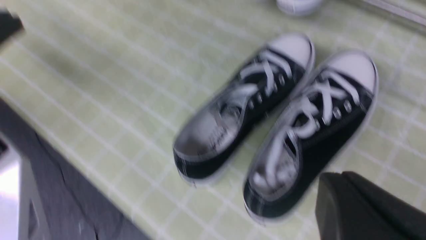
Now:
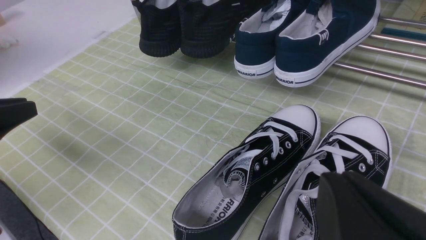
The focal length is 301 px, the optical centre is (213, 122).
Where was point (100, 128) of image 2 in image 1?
[90, 44]
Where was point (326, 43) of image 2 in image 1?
out of view
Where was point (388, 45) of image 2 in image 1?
out of view
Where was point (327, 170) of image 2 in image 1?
[316, 110]
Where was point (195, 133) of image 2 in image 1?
[189, 56]
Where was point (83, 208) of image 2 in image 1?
[84, 129]
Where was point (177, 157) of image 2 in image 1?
[172, 81]
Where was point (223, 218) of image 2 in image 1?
[218, 150]
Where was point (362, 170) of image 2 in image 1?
[349, 110]
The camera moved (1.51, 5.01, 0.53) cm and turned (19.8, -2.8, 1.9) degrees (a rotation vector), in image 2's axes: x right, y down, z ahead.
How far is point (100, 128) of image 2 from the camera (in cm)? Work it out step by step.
Same point in image 1: (90, 44)
Lens distortion: small
Corrected for the turn = (90, 44) rotated by (-19.8, 2.8, -1.9) degrees = (109, 154)
Shift in y = 154 - 128 = 26 px
Pixels from centre = 154 - 122 = 32 px
Depth = (focal length · move down - pixels from centre · move ahead) / shift = (301 · 5.01 - 32 · 0.53) / 26 = (1508.01 - 16.96) / 26 = 1491.05 / 26 = 57.3 cm
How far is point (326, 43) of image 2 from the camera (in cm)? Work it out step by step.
Same point in image 1: out of view, so can't triangulate
Estimated depth ≈ 42.8 cm
